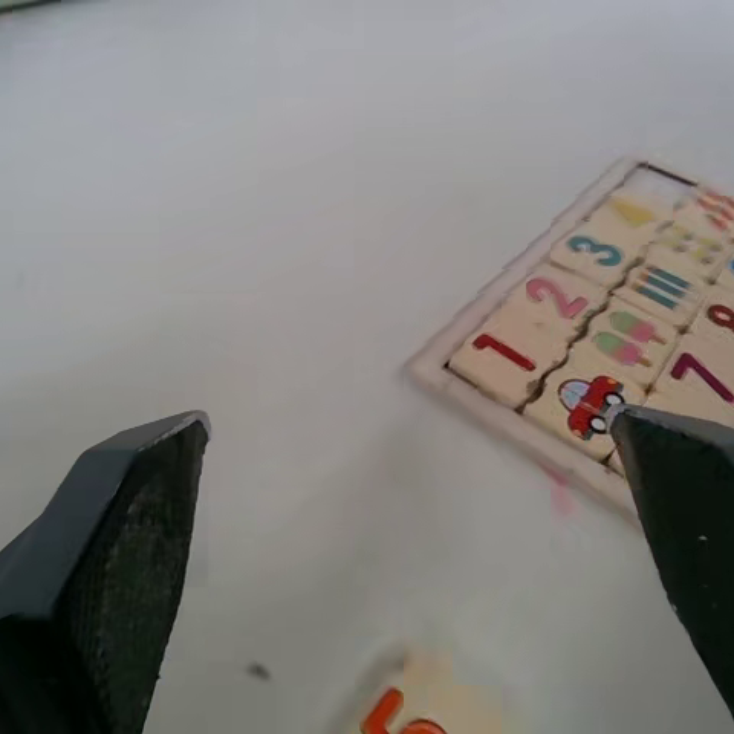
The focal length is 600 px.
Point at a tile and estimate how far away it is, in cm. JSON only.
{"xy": [632, 343], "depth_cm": 20.4}
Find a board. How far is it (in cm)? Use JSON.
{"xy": [669, 294], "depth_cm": 22.4}
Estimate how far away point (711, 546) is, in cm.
7.5
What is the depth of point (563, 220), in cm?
25.5
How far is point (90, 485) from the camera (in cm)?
6.9
